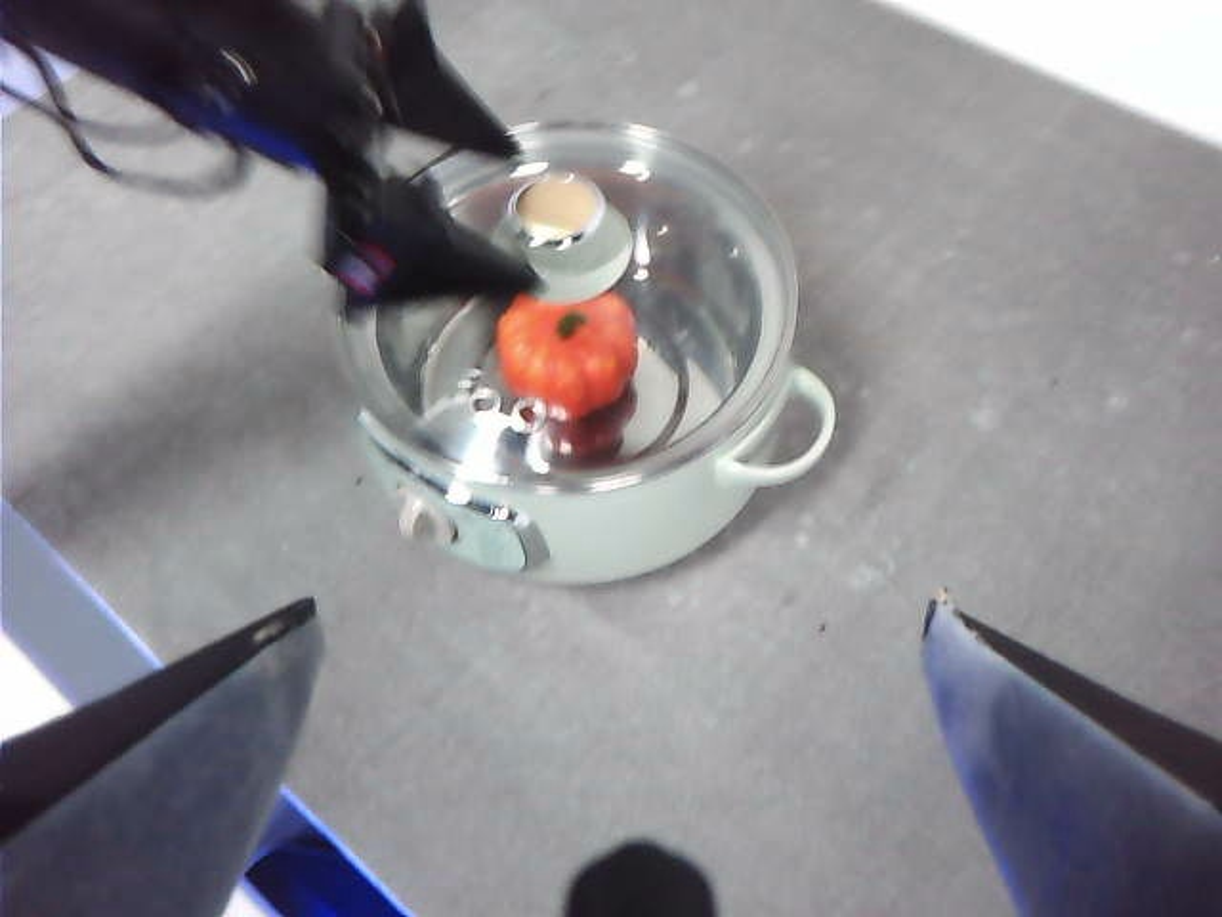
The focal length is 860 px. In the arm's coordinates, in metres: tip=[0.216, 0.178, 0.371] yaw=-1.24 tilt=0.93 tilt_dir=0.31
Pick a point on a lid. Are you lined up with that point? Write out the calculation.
Lid: at (707, 281)
Where the gripper would land, going straight down: (601, 883)
Error right in the picture: about 0.055 m
Error up in the picture: about 0.314 m
Picture right, in the arm's axes = (cos(yaw), sin(yaw)) = (cos(-1.24), sin(-1.24)) = (0.325, -0.946)
Picture up, in the arm's axes = (-sin(yaw), cos(yaw)) = (0.946, 0.325)
Move = error right * picture right + error up * picture up = 0.055 * (0.325, -0.946) + 0.314 * (0.946, 0.325) = (0.315, 0.050) m
New position = tip + move = (0.216, 0.178) + (0.315, 0.050) = (0.531, 0.228) m
Distance to move = sqrt(0.315^2 + 0.050^2) = 0.319 m
Lined up (within 0.02 m)? 0.319 >= 0.02, so no
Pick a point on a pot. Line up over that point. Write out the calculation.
Pot: at (608, 495)
Where the gripper would land, going straight down: (601, 883)
Error right in the picture: about -0.002 m
Error up in the picture: about 0.147 m
Picture right, in the arm's axes = (cos(yaw), sin(yaw)) = (cos(-1.24), sin(-1.24)) = (0.325, -0.946)
Picture up, in the arm's axes = (-sin(yaw), cos(yaw)) = (0.946, 0.325)
Move = error right * picture right + error up * picture up = -0.002 * (0.325, -0.946) + 0.147 * (0.946, 0.325) = (0.138, 0.050) m
New position = tip + move = (0.216, 0.178) + (0.138, 0.050) = (0.354, 0.228) m
Distance to move = sqrt(0.138^2 + 0.050^2) = 0.147 m
Lined up already (within 0.02 m)? 0.147 >= 0.02, so no
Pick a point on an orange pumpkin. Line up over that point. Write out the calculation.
Orange pumpkin: at (566, 354)
Where the gripper would land, going straight down: (601, 883)
Error right in the picture: about -0.027 m
Error up in the picture: about 0.248 m
Picture right, in the arm's axes = (cos(yaw), sin(yaw)) = (cos(-1.24), sin(-1.24)) = (0.325, -0.946)
Picture up, in the arm's axes = (-sin(yaw), cos(yaw)) = (0.946, 0.325)
Move = error right * picture right + error up * picture up = -0.027 * (0.325, -0.946) + 0.248 * (0.946, 0.325) = (0.226, 0.106) m
New position = tip + move = (0.216, 0.178) + (0.226, 0.106) = (0.442, 0.284) m
Distance to move = sqrt(0.226^2 + 0.106^2) = 0.250 m
Lined up already (within 0.02 m)? 0.250 >= 0.02, so no
